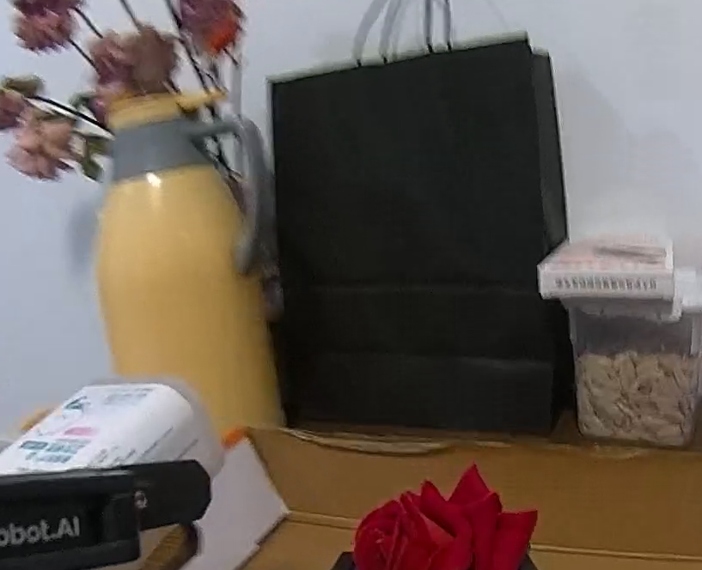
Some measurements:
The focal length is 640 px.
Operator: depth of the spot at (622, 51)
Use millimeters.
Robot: 519 millimeters, roughly.
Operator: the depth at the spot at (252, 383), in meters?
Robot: About 0.514 meters from the camera.
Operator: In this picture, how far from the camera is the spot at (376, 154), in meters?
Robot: Estimated at 0.538 meters.
